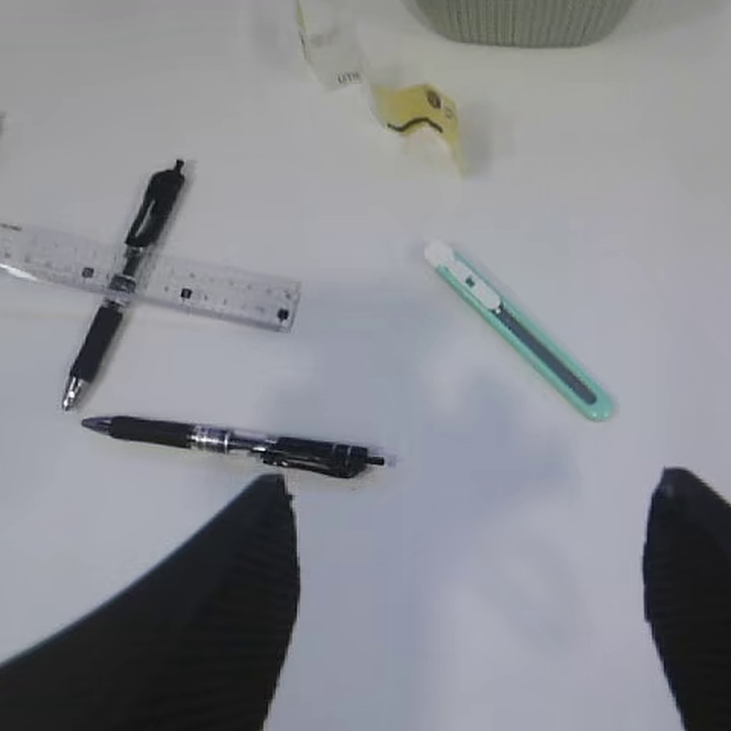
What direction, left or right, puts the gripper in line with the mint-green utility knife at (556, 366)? right
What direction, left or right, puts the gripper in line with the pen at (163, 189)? left
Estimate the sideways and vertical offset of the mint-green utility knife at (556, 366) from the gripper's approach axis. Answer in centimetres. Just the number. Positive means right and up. (4.9, -9.4)
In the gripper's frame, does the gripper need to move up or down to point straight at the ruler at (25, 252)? down
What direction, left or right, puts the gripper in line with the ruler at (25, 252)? left
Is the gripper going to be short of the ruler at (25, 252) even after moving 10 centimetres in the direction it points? Yes
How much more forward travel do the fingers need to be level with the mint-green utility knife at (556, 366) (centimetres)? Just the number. 23.1
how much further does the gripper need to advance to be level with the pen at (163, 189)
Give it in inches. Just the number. 12.1
